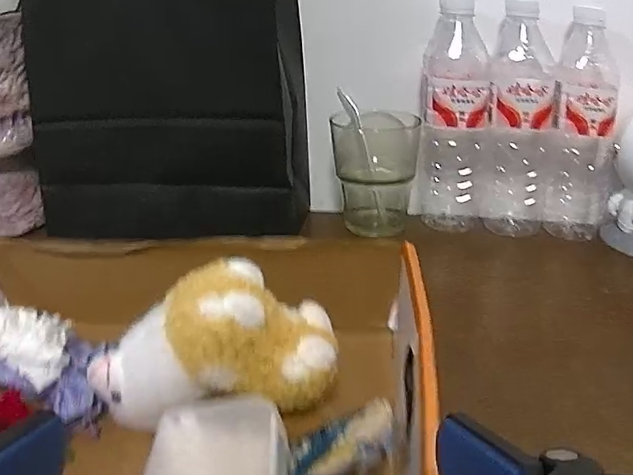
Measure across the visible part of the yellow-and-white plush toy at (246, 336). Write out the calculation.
Actual span ~ 13.2 cm
Edges: (102, 354), (331, 326)
Span in the image = sqrt((331 - 102)**2 + (354 - 326)**2) = 231 px
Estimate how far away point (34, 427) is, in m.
0.115
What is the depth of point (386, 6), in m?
0.528
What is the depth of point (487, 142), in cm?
51.4
